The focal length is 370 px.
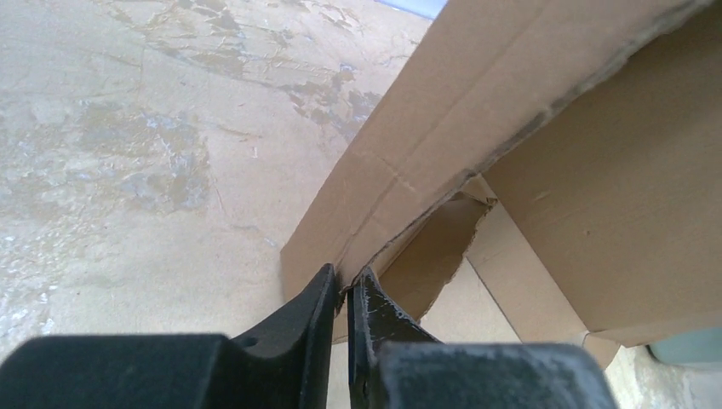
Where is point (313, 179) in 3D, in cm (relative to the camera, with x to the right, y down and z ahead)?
(-4.3, -2.3, 29.5)

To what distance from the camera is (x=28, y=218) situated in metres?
0.185

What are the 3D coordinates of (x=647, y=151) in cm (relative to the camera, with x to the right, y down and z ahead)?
(18.6, -3.7, 23.9)

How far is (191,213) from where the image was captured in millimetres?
230

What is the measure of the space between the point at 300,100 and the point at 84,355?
1.041ft

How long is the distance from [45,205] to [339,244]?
16.5 centimetres

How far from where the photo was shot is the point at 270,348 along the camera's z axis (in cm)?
6.9

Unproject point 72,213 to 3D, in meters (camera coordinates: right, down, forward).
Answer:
(-0.159, 0.003, 0.196)

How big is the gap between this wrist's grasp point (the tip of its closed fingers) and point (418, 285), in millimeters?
134

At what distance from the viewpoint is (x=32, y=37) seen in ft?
0.752

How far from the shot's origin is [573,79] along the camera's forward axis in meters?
0.074

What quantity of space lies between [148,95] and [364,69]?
0.227 metres

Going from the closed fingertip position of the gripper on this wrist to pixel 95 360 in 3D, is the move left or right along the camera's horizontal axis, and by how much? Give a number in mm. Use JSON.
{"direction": "left", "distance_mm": 17}

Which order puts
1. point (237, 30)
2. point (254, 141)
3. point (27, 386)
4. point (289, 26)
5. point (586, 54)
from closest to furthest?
point (27, 386), point (586, 54), point (254, 141), point (237, 30), point (289, 26)

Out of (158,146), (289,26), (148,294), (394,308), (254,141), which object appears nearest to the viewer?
(394,308)

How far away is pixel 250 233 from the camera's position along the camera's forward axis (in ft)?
0.802

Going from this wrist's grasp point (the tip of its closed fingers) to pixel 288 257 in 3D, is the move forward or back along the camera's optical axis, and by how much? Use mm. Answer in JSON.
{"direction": "forward", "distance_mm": 82}

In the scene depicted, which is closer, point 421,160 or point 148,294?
point 421,160

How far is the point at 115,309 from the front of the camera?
186 mm

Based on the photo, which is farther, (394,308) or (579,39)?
(394,308)

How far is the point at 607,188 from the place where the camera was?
0.877 ft

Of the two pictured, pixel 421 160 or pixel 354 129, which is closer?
pixel 421 160

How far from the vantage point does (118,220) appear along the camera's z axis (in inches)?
8.12

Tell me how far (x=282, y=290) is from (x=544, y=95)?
0.646 feet

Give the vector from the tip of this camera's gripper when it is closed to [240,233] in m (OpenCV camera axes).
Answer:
(-0.075, -0.007, 0.092)

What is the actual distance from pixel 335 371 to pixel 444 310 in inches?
4.41

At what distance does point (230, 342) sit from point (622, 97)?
0.279 metres
